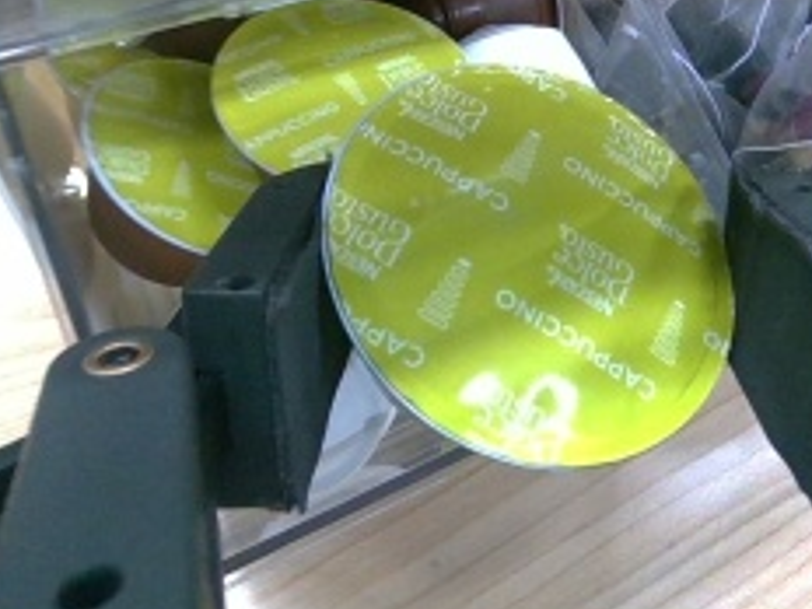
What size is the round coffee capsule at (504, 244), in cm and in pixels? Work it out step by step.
Physical span ≈ 4.8 cm
Endpoints: (373, 112), (682, 422)
Apparent span = sqrt((682 - 373)^2 + (422 - 112)^2) = 438 px
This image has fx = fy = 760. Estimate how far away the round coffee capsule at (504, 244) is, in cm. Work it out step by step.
Distance = focal length * physical span / apparent span = 760 * 4.8 / 438 = 8.3 cm
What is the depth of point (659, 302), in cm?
8.5
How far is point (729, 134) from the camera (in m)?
0.197
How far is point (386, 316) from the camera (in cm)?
7.4
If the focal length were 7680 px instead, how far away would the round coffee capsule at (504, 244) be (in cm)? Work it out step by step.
Distance = focal length * physical span / apparent span = 7680 * 4.8 / 438 = 84.2 cm
